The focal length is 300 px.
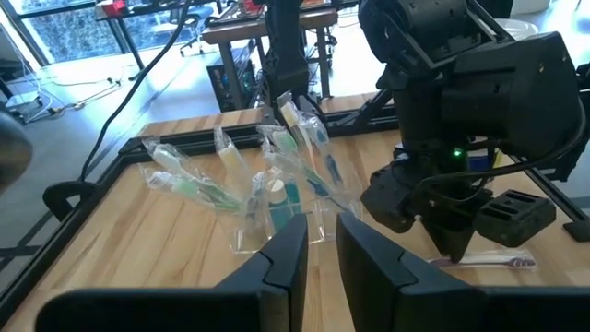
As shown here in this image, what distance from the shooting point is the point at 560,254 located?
0.337 metres

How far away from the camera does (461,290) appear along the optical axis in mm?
40

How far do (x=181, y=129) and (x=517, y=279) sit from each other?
70.3 cm

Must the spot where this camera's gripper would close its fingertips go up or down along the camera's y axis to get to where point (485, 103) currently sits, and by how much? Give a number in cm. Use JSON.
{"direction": "up", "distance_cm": 6.4}

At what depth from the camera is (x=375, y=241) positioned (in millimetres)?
80

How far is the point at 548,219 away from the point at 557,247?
0.155 metres

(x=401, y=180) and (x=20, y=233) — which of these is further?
(x=20, y=233)

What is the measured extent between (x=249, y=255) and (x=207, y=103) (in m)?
2.738

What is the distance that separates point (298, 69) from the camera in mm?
503

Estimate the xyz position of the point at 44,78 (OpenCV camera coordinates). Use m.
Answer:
(-3.515, -1.255, 4.115)

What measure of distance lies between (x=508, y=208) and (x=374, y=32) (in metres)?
0.182

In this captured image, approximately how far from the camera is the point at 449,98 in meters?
0.228

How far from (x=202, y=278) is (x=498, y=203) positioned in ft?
1.120

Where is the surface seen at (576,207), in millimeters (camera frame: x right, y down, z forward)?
(361, 49, 381)

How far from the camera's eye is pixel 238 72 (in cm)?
208.6

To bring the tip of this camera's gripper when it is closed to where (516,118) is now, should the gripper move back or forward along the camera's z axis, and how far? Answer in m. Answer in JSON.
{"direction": "forward", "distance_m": 0.082}

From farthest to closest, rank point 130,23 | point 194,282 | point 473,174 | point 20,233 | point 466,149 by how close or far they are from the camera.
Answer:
point 130,23
point 20,233
point 194,282
point 466,149
point 473,174

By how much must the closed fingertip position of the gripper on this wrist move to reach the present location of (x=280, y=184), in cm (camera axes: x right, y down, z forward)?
(-3.0, 0.0, 25.1)

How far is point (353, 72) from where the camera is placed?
3002 mm

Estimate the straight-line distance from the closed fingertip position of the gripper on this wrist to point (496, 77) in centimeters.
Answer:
17.5

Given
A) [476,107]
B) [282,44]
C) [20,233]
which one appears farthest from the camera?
[20,233]

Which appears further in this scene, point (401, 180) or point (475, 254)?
point (475, 254)

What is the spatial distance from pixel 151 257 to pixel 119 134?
276.4 centimetres

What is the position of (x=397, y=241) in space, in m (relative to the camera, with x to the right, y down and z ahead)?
(0.131, 0.093, 0.385)

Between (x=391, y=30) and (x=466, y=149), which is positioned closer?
(x=391, y=30)

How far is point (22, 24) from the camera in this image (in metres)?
3.973

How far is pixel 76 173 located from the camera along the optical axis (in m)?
2.310
